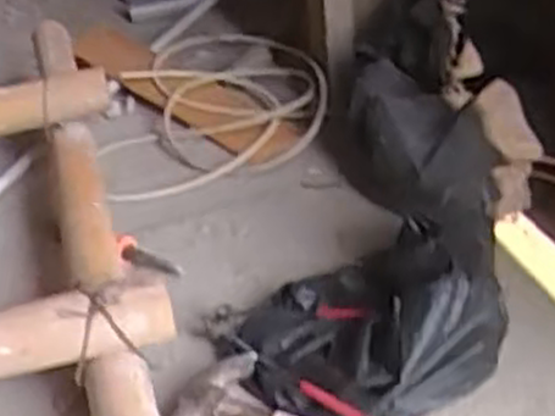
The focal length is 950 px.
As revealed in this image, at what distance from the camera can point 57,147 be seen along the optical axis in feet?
3.695

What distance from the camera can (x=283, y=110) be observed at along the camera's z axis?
47.39 inches

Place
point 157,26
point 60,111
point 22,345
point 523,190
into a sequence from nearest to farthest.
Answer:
point 22,345 < point 523,190 < point 60,111 < point 157,26

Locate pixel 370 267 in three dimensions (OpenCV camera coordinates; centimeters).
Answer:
(8.7, 5.6, 89.3)

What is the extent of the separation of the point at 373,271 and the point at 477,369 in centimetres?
12.8

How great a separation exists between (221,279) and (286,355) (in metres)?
0.188

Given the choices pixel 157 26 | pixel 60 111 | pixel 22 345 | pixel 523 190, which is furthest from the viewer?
pixel 157 26

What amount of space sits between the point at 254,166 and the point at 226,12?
1.351 ft

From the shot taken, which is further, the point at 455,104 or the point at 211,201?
the point at 211,201

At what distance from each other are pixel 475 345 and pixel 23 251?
56.3cm

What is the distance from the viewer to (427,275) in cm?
80.4

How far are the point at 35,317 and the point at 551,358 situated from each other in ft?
1.498

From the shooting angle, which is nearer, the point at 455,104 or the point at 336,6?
the point at 455,104

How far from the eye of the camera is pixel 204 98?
1.282 metres

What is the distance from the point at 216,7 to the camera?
1.500 metres

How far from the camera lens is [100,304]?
80.8 cm

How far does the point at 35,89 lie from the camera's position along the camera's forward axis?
1116 millimetres

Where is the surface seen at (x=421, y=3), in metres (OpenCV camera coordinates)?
(0.156, -0.222, 1.016)

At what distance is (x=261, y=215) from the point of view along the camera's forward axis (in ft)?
3.569

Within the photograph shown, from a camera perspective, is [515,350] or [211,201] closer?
[515,350]

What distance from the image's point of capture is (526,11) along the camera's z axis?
1003 millimetres

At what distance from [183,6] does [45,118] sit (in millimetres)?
493

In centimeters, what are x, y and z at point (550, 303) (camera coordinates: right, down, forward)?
(26.2, 9.1, 91.1)
